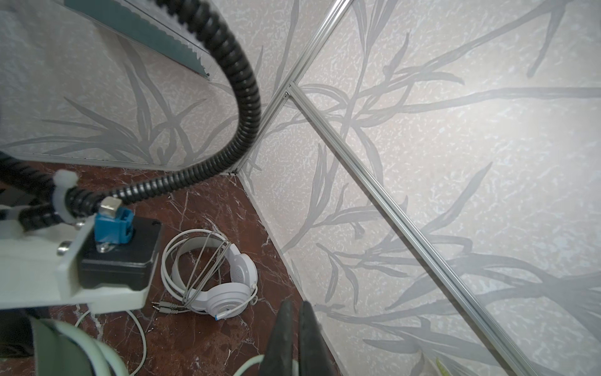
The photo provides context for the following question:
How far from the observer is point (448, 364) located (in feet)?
1.601

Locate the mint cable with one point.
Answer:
(250, 362)

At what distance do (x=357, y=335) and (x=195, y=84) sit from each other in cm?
81.6

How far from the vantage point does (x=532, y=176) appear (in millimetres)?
410

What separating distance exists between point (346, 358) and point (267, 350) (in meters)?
0.725

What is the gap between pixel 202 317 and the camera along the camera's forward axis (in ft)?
1.518

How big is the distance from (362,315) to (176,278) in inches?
19.74

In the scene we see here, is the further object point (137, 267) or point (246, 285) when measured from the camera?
point (246, 285)

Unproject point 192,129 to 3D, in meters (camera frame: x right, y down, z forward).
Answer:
(-0.327, -0.184, 0.694)

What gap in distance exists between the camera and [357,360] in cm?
61.1

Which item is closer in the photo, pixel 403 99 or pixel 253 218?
pixel 403 99

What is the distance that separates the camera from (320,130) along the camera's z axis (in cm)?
69.3

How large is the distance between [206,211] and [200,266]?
17.5cm

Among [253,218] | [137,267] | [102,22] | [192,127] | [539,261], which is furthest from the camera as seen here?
[253,218]

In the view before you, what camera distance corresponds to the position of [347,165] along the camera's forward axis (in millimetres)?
638

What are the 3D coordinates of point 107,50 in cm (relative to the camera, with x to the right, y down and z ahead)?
(-39.2, -27.6, 44.8)

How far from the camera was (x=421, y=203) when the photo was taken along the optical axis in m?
0.522

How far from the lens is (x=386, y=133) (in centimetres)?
57.1
